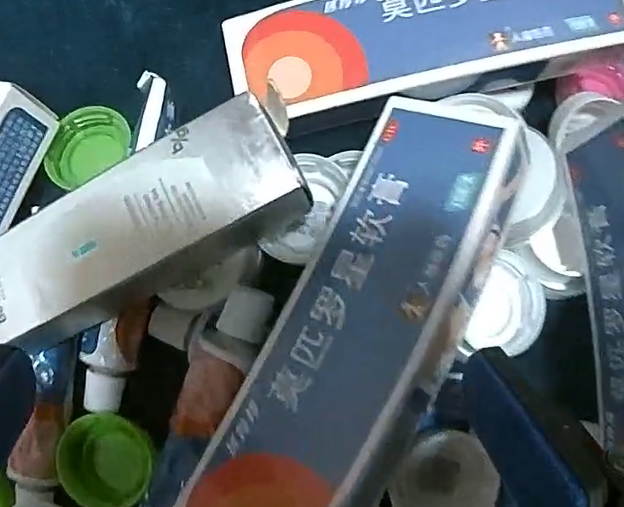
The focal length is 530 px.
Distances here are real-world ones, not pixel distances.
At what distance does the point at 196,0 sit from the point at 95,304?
0.404ft

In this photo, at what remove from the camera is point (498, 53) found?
132mm

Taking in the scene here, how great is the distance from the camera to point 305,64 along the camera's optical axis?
14.1 cm

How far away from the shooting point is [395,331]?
0.105 meters

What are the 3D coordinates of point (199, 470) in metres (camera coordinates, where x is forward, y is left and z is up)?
(0.111, 0.025, -0.050)

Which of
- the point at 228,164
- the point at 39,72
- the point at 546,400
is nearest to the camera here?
the point at 546,400

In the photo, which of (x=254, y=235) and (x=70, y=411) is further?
(x=70, y=411)

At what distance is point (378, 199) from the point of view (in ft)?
0.384

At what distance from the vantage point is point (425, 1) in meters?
0.136

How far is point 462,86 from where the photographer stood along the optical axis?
0.465 feet

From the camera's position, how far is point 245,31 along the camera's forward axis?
0.145 metres

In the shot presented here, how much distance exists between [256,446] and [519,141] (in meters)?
0.089

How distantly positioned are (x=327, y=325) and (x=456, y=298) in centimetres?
2.8

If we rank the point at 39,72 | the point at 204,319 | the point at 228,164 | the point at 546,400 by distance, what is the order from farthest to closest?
the point at 39,72, the point at 204,319, the point at 228,164, the point at 546,400

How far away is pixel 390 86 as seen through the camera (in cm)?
13.6

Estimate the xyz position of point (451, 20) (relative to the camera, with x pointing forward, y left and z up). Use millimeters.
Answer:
(134, -41, 64)

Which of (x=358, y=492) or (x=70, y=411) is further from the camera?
(x=70, y=411)

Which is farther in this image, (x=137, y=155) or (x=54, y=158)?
(x=54, y=158)

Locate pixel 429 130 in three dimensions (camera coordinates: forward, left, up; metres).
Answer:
(0.118, -0.028, 0.028)

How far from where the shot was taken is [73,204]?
0.368 feet

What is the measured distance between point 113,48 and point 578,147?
162 millimetres

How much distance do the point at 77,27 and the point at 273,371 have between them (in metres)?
0.149

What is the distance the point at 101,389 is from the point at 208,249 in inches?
2.43
